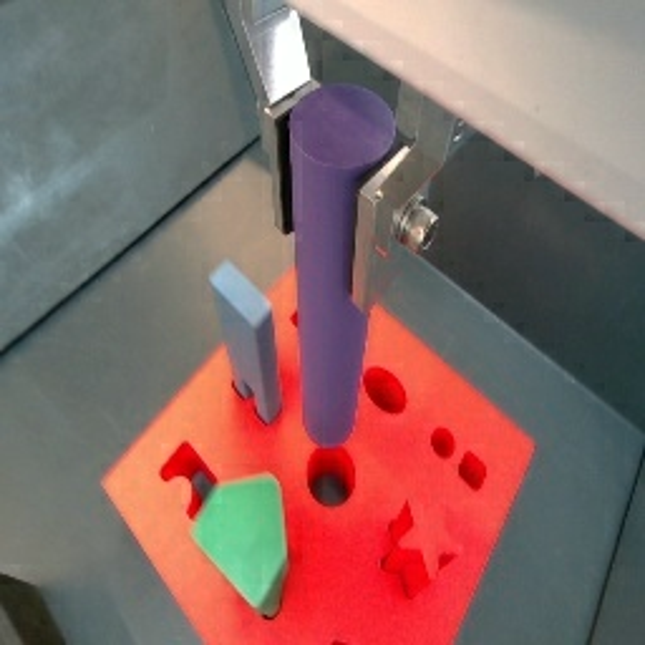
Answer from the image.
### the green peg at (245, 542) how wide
3.8cm

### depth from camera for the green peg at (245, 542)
16.9cm

